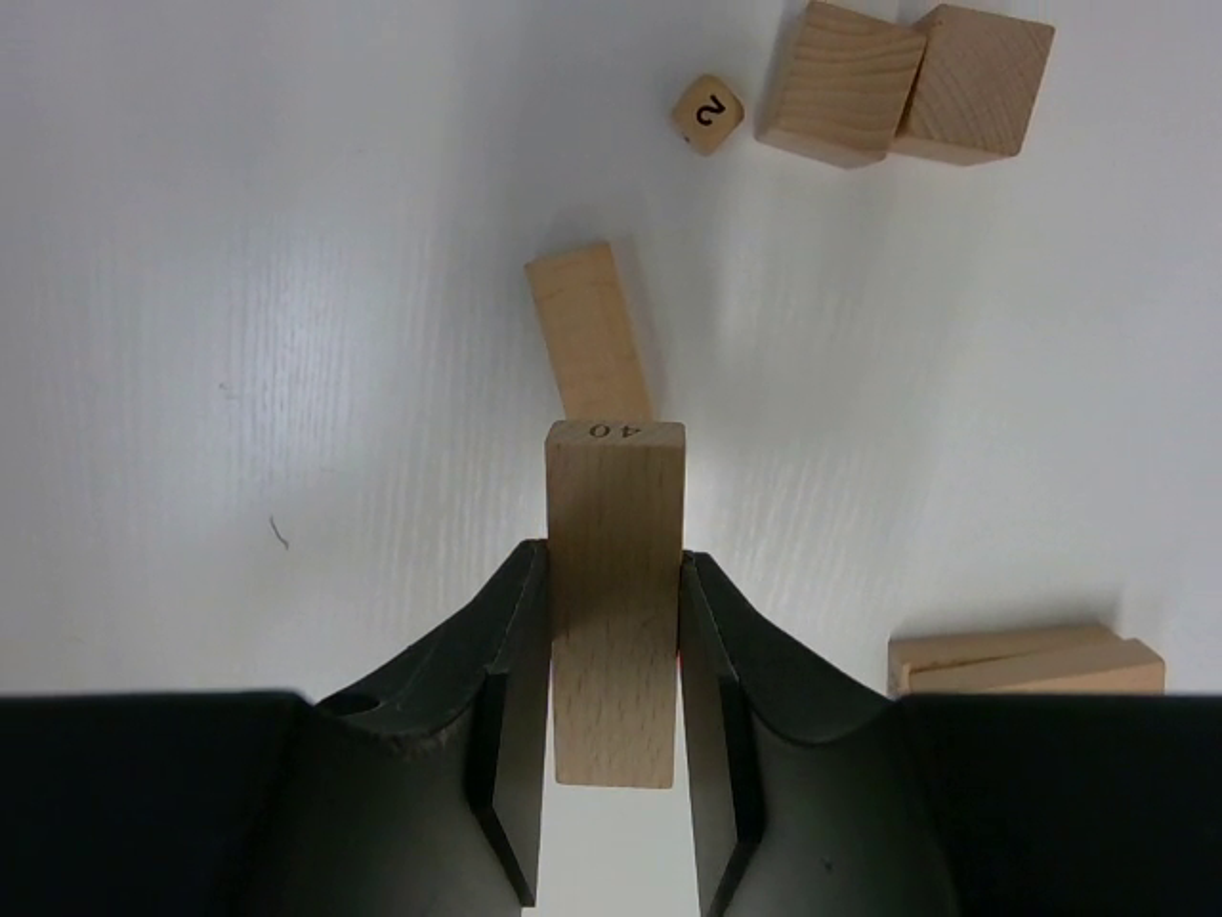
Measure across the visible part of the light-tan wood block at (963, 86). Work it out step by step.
True span ≈ 3.0 cm
Edge pixels: (916, 77), (1036, 101)
Span in pixels = √((1036 - 916)² + (101 - 77)²) = 122 px
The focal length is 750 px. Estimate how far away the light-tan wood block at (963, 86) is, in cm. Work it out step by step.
Distance = focal length × true span / span in pixels = 750 × 3.0 / 122 = 18.4 cm
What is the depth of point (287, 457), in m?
0.235
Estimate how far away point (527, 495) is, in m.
0.238
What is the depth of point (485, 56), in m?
0.203
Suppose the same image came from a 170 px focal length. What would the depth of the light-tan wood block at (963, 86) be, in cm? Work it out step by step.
Distance = focal length × true span / span in pixels = 170 × 3.0 / 122 = 4.2 cm
